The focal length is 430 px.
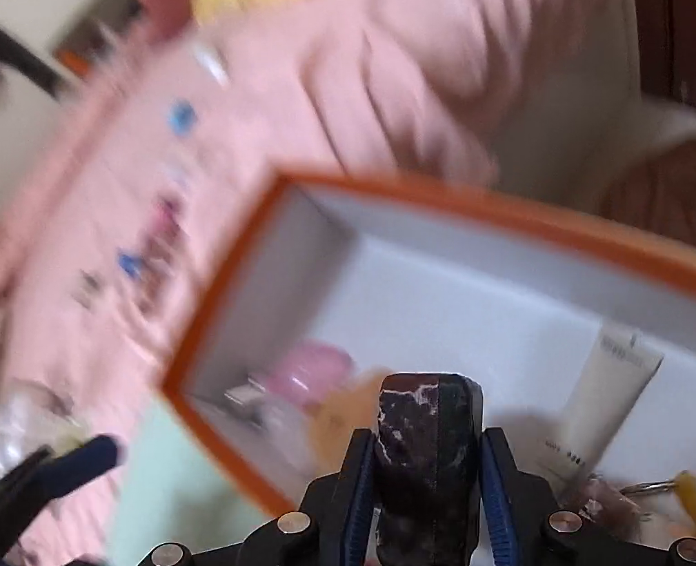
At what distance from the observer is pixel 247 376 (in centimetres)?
22.5

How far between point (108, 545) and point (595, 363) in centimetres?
39.3

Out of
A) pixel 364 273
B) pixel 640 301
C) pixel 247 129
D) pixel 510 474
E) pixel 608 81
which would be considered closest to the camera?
pixel 510 474

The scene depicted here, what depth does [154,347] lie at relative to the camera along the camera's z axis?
0.42 metres

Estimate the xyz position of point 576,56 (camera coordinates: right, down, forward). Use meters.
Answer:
(0.339, -0.376, 0.539)

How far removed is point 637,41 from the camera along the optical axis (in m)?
0.61

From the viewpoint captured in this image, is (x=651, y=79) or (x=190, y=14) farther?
(x=190, y=14)

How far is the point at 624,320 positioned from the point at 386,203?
109 millimetres

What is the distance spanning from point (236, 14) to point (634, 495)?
103.4 centimetres

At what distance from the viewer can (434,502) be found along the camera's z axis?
0.304ft

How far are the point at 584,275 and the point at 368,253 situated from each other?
12.6 cm

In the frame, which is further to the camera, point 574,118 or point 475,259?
point 574,118

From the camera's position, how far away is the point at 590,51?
561 millimetres

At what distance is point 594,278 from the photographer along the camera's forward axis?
5.15 inches

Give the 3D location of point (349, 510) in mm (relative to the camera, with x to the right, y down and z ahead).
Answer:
(-1, 47, 81)

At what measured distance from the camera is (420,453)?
0.320ft

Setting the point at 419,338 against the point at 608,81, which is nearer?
the point at 419,338

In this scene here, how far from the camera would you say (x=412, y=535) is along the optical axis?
0.09 m

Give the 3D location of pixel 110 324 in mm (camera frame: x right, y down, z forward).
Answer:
(-327, 45, 514)

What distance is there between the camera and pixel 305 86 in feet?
1.44

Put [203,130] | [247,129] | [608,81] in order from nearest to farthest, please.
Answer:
[247,129] → [203,130] → [608,81]

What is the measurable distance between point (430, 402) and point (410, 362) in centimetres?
9.7

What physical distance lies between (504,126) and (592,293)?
1.355 ft
